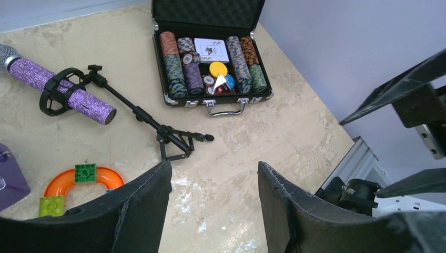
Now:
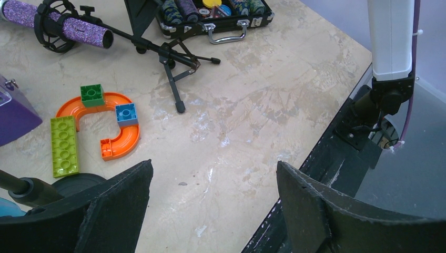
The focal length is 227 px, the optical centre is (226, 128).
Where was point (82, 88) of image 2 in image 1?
[77, 166]
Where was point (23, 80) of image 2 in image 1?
[17, 141]
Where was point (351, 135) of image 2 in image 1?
hidden
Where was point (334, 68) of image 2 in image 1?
[315, 154]
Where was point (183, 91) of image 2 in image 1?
[173, 168]
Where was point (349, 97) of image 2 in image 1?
[321, 187]
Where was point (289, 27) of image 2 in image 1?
[284, 104]
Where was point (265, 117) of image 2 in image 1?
[243, 203]
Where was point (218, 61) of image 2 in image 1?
[211, 139]
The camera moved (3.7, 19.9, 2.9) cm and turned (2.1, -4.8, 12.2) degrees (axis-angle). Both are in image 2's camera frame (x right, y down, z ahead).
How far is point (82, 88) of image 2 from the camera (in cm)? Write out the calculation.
Match in image 1: (77, 166)
Lens distortion: small
Without the rotation = (77, 166) rotated by (-2.1, 4.8, -12.2) degrees = (113, 200)
Shift in y = 200 - 88 = 112 px
Pixels from centre = 200 - 128 = 72 px
Depth = (focal length × move down - pixels from centre × move ahead) / shift = (227 × 19.9 - 72 × 2.9) / 112 = (4517.3 - 208.8) / 112 = 4308.5 / 112 = 38.5 cm
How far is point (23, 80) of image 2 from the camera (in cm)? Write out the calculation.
Match in image 1: (17, 141)
Lens distortion: small
Without the rotation = (17, 141) rotated by (-2.1, 4.8, -12.2) degrees = (56, 187)
Shift in y = 187 - 80 = 107 px
Pixels from centre = 187 - 128 = 59 px
Depth = (focal length × move down - pixels from centre × move ahead) / shift = (227 × 19.9 - 59 × 2.9) / 107 = (4517.3 - 171.1) / 107 = 4346.2 / 107 = 40.6 cm
